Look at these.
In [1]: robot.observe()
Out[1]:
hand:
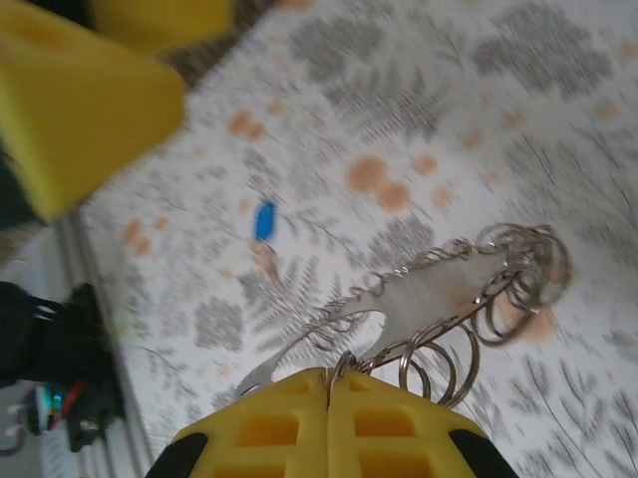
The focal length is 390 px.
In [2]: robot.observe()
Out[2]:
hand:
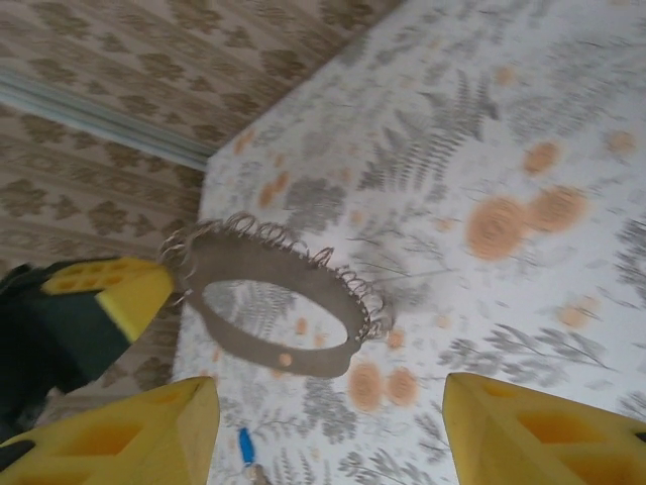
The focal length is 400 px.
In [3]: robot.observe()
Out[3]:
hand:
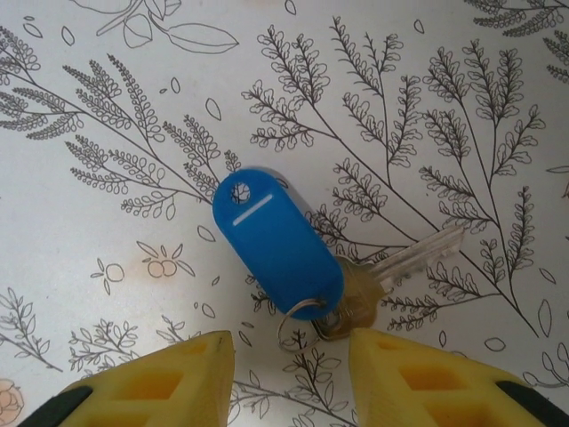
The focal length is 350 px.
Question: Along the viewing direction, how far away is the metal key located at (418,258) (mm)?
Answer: 104 mm

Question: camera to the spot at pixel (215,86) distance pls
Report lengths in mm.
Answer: 102 mm

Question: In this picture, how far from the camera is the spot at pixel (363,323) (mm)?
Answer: 105 mm

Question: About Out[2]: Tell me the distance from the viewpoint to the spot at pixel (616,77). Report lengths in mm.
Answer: 239 mm

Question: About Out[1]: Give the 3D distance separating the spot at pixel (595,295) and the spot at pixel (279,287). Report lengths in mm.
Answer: 245 mm

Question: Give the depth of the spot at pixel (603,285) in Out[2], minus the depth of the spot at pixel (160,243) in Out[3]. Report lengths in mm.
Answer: 115 mm

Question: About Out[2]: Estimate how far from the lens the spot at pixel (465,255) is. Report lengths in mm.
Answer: 296 mm

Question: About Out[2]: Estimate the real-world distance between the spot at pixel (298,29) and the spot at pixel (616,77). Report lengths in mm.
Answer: 398 mm

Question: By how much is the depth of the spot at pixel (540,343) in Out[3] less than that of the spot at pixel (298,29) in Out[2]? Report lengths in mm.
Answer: 415 mm

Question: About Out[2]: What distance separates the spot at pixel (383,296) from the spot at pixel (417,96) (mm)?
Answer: 192 mm

